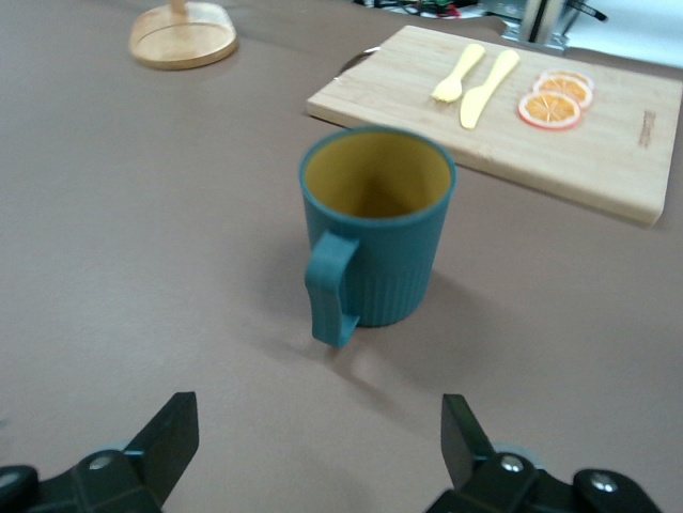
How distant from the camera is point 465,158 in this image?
0.369 metres

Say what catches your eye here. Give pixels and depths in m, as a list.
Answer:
- cup [376, 230]: 0.198 m

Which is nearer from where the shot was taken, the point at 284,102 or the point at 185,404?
the point at 185,404

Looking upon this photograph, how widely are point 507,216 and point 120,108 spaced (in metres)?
0.417

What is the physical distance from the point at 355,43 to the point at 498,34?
0.195m

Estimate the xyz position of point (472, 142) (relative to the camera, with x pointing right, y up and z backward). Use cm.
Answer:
(11.9, 10.3, -37.3)

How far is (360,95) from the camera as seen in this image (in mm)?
432

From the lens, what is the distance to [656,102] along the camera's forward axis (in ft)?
1.367

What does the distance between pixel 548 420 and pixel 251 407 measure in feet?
0.538

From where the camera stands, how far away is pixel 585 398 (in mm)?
230

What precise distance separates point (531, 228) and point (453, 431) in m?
0.234

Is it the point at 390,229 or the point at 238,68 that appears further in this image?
the point at 238,68

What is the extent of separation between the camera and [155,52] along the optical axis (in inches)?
20.87

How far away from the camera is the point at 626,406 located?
22.7 cm

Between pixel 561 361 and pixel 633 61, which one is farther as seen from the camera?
pixel 633 61

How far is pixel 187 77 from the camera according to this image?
502 millimetres

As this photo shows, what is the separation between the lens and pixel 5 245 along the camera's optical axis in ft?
1.048

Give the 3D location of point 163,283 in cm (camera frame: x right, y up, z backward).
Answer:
(-12.5, -1.9, -29.1)
